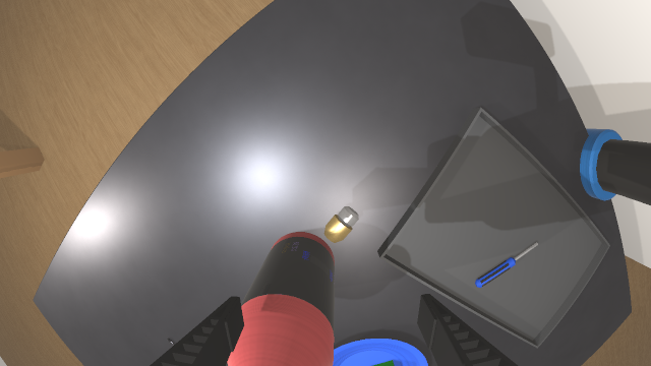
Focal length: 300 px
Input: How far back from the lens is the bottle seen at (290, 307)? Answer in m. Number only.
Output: 0.160
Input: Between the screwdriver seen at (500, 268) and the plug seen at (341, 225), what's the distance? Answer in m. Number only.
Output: 0.187
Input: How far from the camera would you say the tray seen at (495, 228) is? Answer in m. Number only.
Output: 0.283
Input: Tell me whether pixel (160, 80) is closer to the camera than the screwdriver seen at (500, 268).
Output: no
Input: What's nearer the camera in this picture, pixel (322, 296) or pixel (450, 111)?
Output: pixel (322, 296)
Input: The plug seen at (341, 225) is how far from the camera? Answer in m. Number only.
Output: 0.268
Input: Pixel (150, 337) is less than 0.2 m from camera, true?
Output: no
